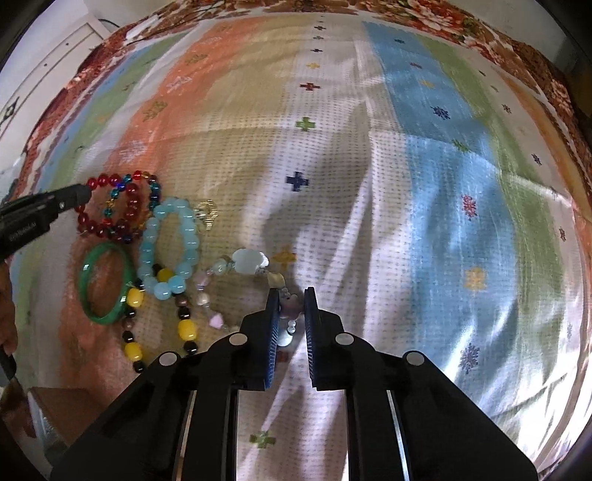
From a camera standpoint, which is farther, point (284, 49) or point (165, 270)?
point (284, 49)

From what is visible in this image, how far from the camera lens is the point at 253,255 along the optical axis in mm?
133

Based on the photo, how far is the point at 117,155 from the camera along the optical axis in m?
0.191

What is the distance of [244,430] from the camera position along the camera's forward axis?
10.0 centimetres

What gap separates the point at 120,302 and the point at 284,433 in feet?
0.474

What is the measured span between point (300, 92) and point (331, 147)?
81mm

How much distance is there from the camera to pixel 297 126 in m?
0.173

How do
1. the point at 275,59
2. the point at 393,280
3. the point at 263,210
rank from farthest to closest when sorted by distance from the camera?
1. the point at 275,59
2. the point at 263,210
3. the point at 393,280

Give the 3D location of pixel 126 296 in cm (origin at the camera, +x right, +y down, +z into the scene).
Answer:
(-12.7, 4.1, 13.2)

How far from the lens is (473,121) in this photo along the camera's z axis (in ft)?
0.579

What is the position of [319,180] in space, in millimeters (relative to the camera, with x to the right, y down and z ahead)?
(16, -42, 154)

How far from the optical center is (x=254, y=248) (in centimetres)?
14.2

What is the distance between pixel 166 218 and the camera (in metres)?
0.157

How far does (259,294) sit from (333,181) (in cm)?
8.9

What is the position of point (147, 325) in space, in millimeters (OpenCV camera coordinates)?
(-105, 60, 129)

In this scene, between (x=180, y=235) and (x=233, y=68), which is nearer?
(x=180, y=235)

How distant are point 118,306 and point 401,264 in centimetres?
20.2

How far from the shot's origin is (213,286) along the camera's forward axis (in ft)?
0.449

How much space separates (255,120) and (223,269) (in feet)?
0.432

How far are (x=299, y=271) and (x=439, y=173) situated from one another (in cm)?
13.5

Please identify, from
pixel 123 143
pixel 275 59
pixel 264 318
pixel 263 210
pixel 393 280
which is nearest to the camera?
pixel 264 318

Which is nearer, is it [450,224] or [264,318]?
[264,318]

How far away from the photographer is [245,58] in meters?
0.232
